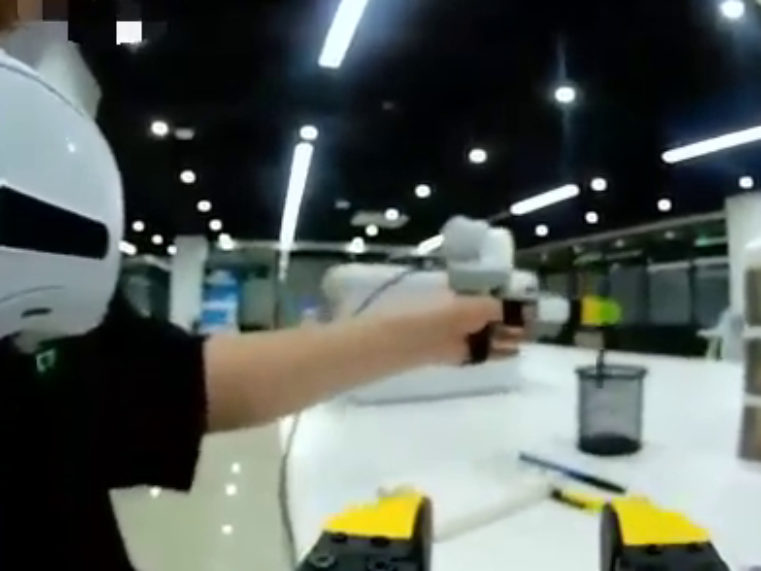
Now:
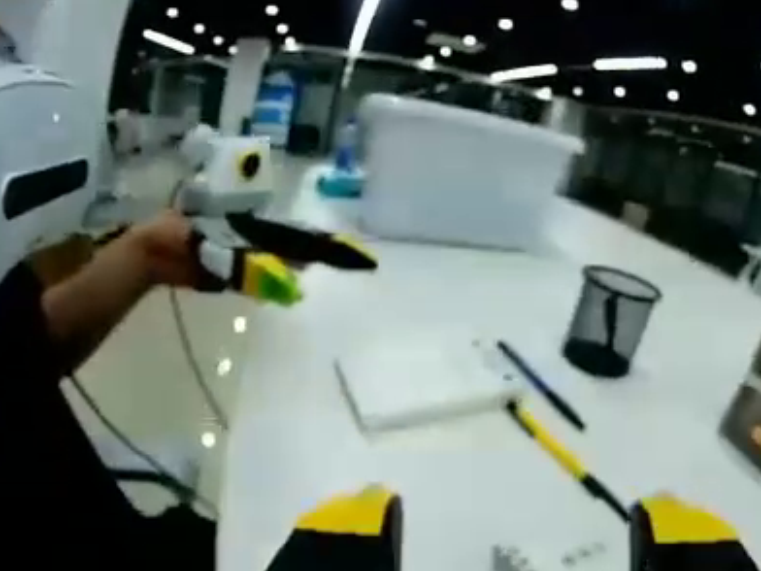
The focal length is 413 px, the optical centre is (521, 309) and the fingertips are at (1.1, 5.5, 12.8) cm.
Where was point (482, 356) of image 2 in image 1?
[512, 466]
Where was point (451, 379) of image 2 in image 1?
[492, 487]
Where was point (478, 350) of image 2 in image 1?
[506, 463]
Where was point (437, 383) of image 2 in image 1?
[484, 489]
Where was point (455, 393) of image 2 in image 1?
[503, 492]
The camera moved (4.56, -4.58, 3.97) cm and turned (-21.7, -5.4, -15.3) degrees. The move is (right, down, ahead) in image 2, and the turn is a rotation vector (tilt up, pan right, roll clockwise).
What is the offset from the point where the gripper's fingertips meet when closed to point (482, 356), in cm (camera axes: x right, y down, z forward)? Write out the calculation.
In image 1: (512, 466)
Lens distortion: too large to triangulate
Depth ≈ 37.5 cm
Right of the camera = (x - centre x) * depth / focal length = (482 - 521) * 37.5 / 413 = -3.5 cm
Down from the camera = (y - centre y) * depth / focal length = (356 - 309) * 37.5 / 413 = 4.3 cm
Offset = (right, down, depth) - fingertips = (-3.5, 4.3, 37.5) - (1.1, 5.5, 12.8) = (-4.6, -1.2, 24.7) cm
Is that point where the fingertips would close? no
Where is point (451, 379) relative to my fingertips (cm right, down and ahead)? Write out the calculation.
In image 1: (492, 487)
Lens distortion: too large to triangulate
Depth ≈ 32.9 cm
Right of the camera ≈ -5.7 cm
Down from the camera ≈ 5.7 cm
Offset = (right, down, depth) - fingertips = (-5.7, 5.7, 32.9) - (1.1, 5.5, 12.8) = (-6.8, 0.2, 20.1) cm
Is that point where the fingertips would close? no
